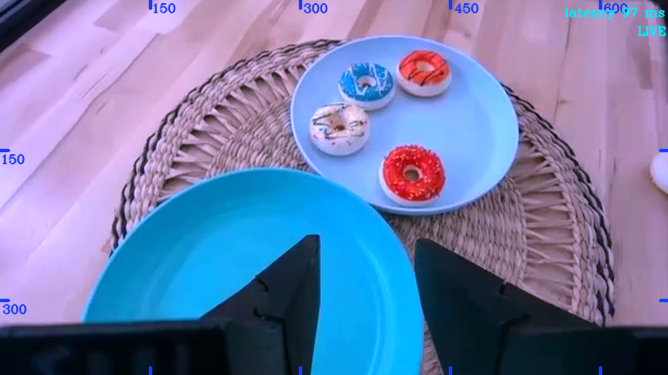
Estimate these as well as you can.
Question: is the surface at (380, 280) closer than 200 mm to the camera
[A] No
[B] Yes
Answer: A

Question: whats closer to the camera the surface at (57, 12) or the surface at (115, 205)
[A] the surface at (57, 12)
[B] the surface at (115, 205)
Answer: B

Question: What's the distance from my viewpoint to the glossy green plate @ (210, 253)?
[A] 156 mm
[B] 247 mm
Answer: B

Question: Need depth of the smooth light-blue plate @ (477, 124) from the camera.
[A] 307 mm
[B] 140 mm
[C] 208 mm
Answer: A

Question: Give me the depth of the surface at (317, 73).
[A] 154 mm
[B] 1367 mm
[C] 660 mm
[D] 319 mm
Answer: D

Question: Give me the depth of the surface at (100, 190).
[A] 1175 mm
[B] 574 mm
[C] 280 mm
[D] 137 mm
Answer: C

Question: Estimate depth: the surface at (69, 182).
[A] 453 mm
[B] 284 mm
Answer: B

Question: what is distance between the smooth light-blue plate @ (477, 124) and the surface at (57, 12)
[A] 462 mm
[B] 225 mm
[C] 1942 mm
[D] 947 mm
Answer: A

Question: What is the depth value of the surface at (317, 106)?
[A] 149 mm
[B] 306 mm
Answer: B

